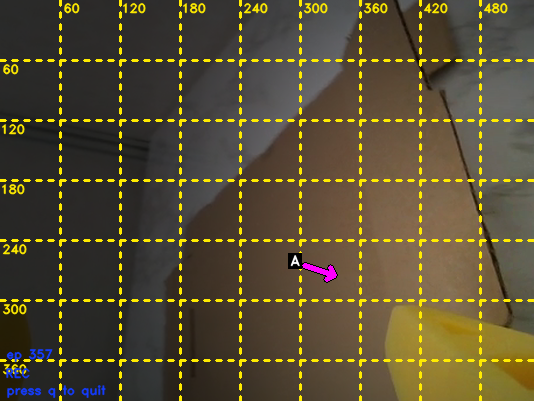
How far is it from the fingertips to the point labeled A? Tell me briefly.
approx 172 millimeters
